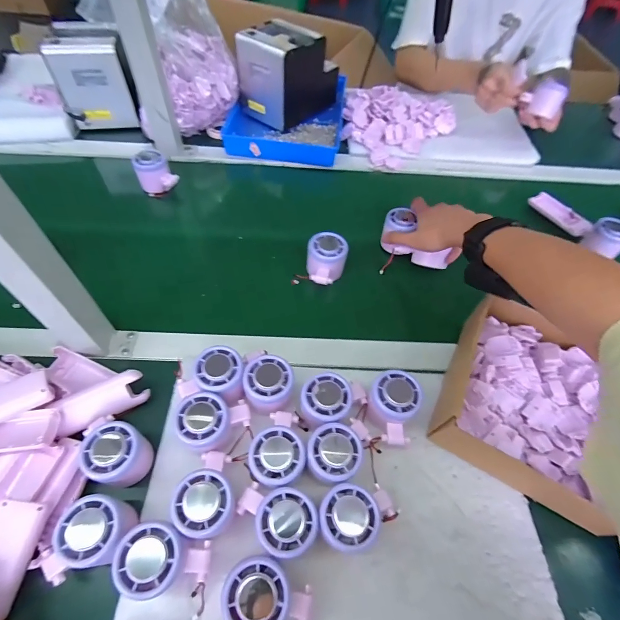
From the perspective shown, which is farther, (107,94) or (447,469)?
(107,94)

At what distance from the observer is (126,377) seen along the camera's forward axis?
0.401 meters

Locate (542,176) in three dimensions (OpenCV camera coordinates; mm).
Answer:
(477, -273, 749)

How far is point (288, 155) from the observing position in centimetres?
70.3

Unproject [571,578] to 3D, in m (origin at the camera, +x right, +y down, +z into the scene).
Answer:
(0.266, 0.274, 0.352)

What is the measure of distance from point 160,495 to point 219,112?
0.691 meters

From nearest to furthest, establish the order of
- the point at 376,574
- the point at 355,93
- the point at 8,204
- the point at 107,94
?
1. the point at 8,204
2. the point at 376,574
3. the point at 107,94
4. the point at 355,93

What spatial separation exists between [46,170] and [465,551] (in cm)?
95.0

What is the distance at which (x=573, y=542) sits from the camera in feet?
1.187

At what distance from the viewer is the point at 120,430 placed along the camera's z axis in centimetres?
34.6

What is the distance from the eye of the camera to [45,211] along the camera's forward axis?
73.8 cm

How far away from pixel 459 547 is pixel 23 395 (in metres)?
0.483

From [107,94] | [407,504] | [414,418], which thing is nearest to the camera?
[407,504]

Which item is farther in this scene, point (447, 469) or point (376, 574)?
point (447, 469)

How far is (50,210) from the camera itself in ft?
2.445

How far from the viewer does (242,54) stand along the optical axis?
686mm

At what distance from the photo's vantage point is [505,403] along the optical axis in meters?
0.402

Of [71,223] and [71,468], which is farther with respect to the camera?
[71,223]

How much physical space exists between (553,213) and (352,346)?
0.440 m

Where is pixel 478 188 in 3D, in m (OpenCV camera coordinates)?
(0.385, -0.277, 0.832)

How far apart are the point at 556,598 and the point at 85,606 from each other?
0.449 meters

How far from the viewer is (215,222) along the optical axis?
0.837 metres

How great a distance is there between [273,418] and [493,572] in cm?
26.5
